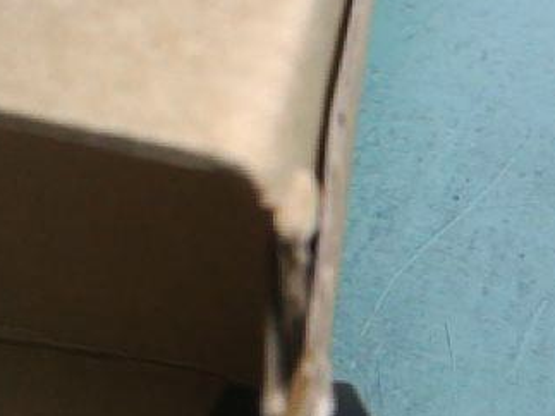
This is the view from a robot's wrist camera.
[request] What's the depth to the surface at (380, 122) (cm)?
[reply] It's about 32.6 cm away.
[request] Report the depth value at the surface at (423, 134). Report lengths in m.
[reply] Around 0.324 m.
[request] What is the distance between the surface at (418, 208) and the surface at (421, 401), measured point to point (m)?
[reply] Somewhere around 0.072 m.
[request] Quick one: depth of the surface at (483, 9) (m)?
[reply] Maybe 0.359 m.
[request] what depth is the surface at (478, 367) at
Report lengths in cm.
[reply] About 27.5 cm.
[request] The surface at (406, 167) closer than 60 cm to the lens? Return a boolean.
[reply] true
